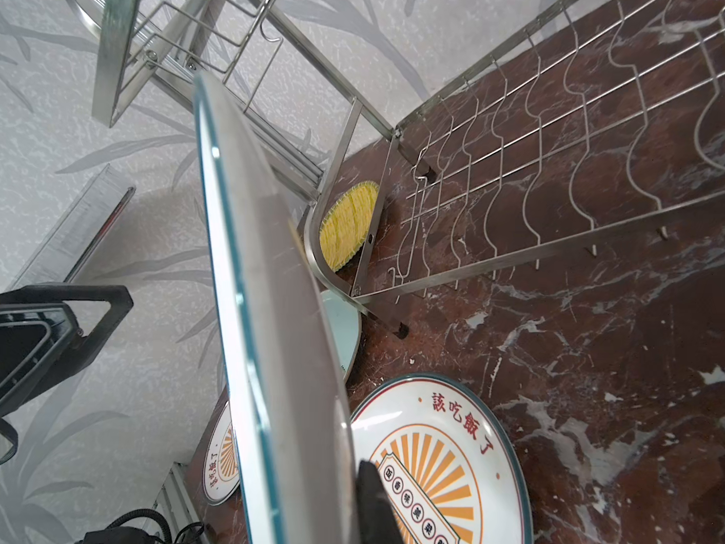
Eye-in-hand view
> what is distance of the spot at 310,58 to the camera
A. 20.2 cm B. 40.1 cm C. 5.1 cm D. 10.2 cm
B. 40.1 cm
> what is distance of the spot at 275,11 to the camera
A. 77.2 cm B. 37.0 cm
B. 37.0 cm
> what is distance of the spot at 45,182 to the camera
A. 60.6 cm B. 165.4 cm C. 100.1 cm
A. 60.6 cm
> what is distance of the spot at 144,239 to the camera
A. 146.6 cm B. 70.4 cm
B. 70.4 cm
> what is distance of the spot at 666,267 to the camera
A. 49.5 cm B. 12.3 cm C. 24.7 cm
C. 24.7 cm
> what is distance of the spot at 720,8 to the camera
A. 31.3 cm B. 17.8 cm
A. 31.3 cm
